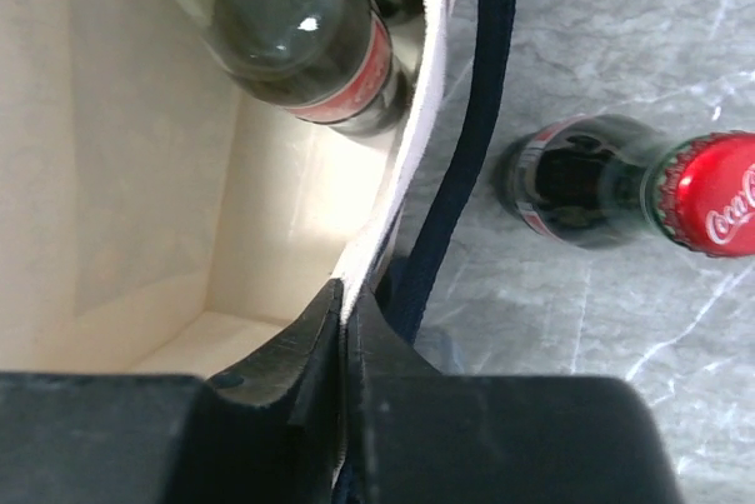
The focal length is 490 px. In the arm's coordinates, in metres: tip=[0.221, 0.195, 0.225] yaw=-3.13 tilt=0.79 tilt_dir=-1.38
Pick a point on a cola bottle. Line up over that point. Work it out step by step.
Cola bottle: pixel (593, 183)
Going straight down, the gripper lands at: (412, 225)
Gap right in the image ~ 0.076 m
Gap up in the image ~ 0.033 m
Image right, in the arm's axes = (cos(yaw), sin(yaw)) = (cos(-3.13), sin(-3.13)) = (-1.000, -0.012)
Image up, in the arm's axes = (-sin(yaw), cos(yaw)) = (0.012, -1.000)
Move = gap right * image right + gap up * image up = 0.076 * (-1.000, -0.012) + 0.033 * (0.012, -1.000) = (-0.076, -0.034) m
Target = tip + move = (0.221, 0.195) + (-0.076, -0.034) = (0.145, 0.161) m
Length of the move = sqrt((-0.076)**2 + (-0.034)**2) = 0.083 m
Lined up before the move (within 0.02 m)? 0.083 >= 0.02, so no
